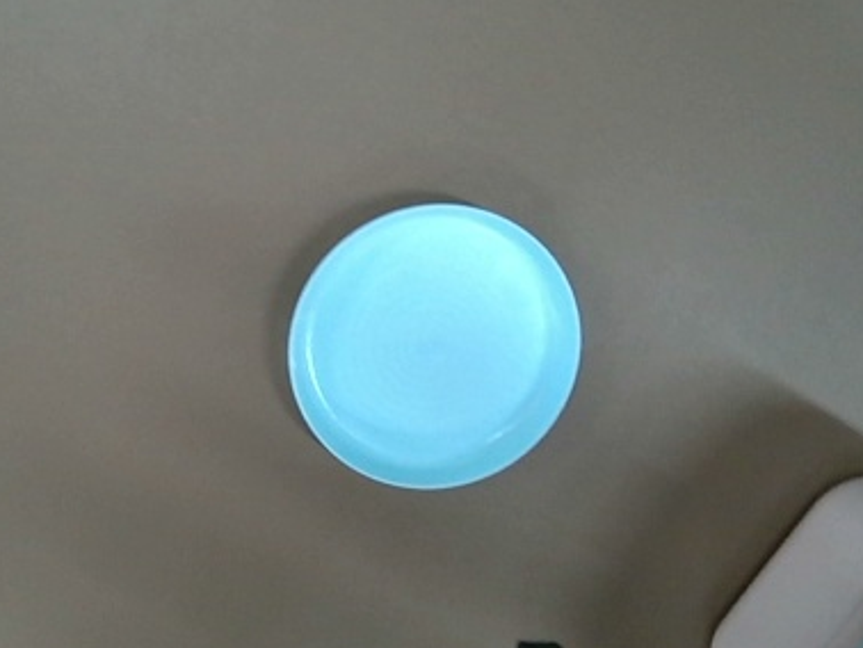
| true width of the pale blue plate | 187 millimeters. |
| range to the pale blue plate | 568 millimeters. |
